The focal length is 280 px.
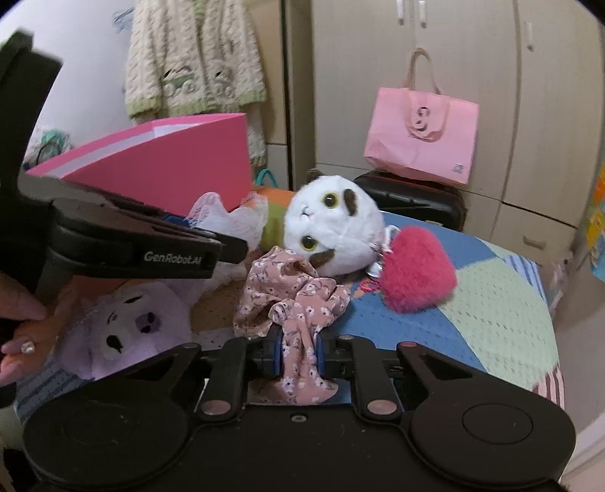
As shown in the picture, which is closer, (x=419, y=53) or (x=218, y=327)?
(x=218, y=327)

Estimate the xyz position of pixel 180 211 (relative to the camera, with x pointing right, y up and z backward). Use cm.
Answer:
(-11.7, 5.2, -25.9)

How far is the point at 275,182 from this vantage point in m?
1.281

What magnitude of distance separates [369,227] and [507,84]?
2.836ft

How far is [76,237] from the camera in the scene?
7.2cm

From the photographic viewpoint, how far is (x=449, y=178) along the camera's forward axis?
67.4 cm

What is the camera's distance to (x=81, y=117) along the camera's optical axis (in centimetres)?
96.0

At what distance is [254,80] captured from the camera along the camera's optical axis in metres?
0.935

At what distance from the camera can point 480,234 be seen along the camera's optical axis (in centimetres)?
86.1

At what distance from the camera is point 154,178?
21.7 centimetres

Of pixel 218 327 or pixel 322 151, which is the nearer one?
pixel 218 327

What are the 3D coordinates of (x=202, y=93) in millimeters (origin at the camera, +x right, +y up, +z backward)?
(-345, 614, -841)

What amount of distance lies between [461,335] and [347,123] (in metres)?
0.911

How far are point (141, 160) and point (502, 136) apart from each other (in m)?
0.950

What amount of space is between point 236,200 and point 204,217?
0.147m

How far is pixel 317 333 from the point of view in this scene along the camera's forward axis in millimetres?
117

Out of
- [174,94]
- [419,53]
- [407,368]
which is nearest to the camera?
[407,368]
